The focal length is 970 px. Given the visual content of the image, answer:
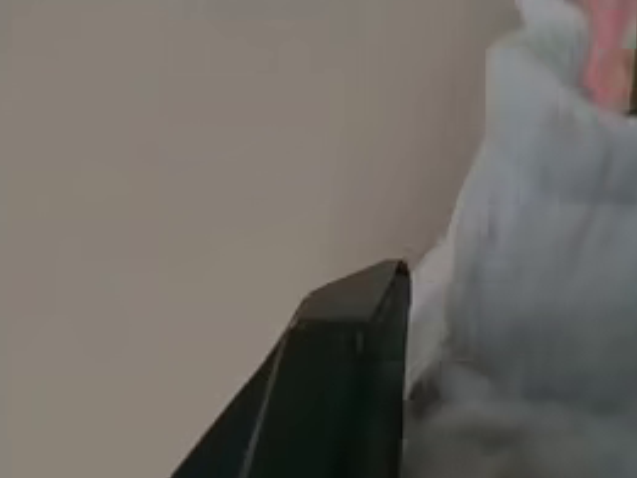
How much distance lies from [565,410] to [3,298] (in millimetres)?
245

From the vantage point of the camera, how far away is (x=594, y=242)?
0.07 metres

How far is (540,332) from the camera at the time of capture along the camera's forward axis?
0.258ft

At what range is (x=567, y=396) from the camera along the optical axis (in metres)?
0.08

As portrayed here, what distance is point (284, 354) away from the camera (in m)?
0.08

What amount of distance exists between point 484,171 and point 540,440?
0.077 ft

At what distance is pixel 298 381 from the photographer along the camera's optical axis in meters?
0.07

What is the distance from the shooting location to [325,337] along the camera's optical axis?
77mm

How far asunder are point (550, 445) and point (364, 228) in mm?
179

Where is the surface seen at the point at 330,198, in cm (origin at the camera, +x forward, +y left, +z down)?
(26.2, -0.4, -1.1)

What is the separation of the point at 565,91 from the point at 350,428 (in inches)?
1.18

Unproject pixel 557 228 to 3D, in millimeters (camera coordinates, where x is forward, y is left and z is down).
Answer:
(75, -19, -1)

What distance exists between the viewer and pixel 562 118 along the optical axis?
2.83 inches

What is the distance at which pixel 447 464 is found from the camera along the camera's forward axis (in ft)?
0.28

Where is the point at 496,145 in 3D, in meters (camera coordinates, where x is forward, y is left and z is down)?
(0.078, -0.015, -0.008)

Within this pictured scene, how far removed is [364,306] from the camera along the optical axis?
0.269 ft
